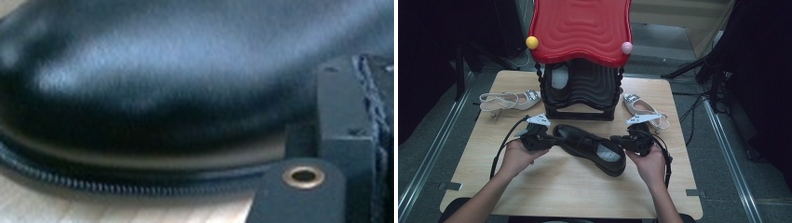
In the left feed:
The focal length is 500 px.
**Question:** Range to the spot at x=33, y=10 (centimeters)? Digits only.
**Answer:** 14.5

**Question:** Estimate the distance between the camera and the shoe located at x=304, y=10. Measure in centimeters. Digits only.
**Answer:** 13.9

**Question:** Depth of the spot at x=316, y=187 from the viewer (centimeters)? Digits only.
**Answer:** 7.0

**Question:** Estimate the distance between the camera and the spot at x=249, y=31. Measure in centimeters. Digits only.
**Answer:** 14.1

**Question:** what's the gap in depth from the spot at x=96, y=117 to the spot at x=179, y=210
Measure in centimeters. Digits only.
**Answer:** 3.0

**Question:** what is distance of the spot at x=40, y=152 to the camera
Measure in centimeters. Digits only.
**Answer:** 15.1

